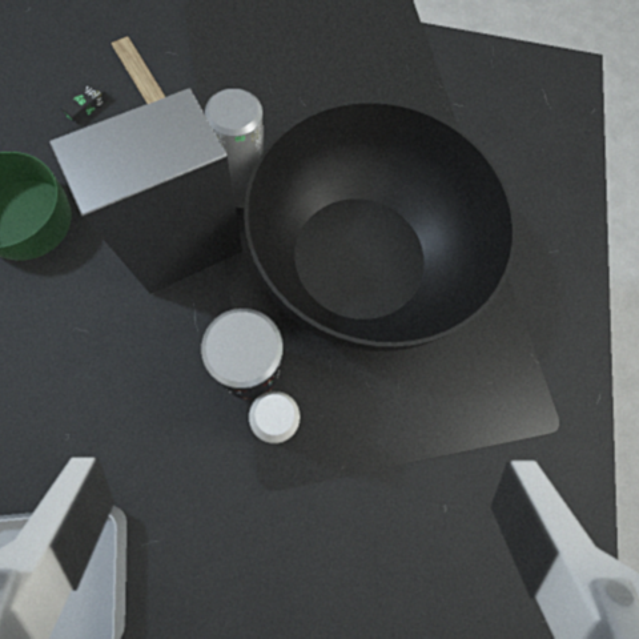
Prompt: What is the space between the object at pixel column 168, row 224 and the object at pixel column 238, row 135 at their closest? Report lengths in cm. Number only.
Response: 1.0

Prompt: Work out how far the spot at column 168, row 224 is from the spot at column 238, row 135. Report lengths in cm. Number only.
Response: 10.6

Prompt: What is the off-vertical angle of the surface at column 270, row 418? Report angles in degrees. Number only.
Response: 90

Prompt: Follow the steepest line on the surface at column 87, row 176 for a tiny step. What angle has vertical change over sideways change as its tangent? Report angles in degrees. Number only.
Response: 0

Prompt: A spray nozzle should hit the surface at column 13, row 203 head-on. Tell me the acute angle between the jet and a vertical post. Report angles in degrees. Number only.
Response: 0

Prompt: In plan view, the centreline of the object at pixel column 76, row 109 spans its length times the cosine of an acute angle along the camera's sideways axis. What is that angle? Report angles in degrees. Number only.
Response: 51

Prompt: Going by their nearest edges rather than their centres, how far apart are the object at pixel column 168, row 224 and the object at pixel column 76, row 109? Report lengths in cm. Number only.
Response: 18.4

